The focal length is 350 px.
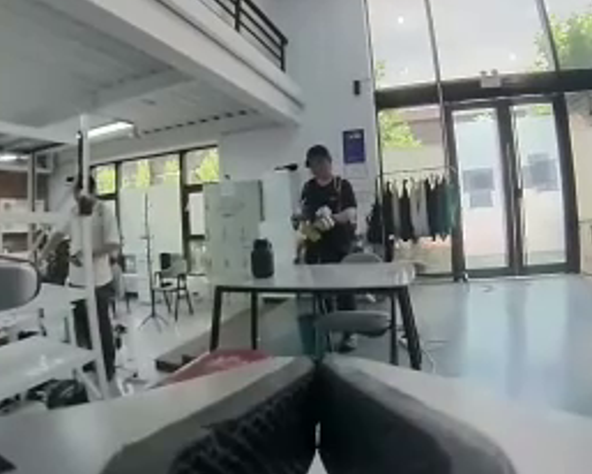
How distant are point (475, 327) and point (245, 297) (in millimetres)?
2945

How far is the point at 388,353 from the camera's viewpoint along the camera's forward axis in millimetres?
2607

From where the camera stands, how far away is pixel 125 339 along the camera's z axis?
383.6 cm

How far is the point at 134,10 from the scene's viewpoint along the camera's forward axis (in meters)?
1.927

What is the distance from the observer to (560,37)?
3.532 meters

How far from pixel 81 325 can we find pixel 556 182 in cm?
544.0

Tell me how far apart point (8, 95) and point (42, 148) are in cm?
228.1

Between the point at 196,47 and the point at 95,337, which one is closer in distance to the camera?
the point at 95,337

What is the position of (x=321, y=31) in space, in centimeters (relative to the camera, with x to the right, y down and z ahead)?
(34.6, -301.8, 455.3)

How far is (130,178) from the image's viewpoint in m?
5.681

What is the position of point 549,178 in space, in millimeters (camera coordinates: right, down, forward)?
(3374, -699, 3934)

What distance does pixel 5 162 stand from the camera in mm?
4960

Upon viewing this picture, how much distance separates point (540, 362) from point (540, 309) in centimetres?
118.1

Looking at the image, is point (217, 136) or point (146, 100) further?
point (217, 136)

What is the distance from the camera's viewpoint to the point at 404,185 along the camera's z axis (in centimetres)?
430.6

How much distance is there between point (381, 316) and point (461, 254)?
2.927 meters

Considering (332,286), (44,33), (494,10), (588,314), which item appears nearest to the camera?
(332,286)

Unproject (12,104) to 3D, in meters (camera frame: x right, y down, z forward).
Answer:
(-3.538, -1.500, 3.486)

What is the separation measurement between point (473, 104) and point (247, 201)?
341.2 cm

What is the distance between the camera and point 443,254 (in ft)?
14.688

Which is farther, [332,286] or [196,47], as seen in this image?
[196,47]

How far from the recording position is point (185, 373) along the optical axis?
2.490 ft

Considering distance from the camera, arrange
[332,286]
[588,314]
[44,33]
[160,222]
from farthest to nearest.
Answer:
[160,222] → [588,314] → [44,33] → [332,286]
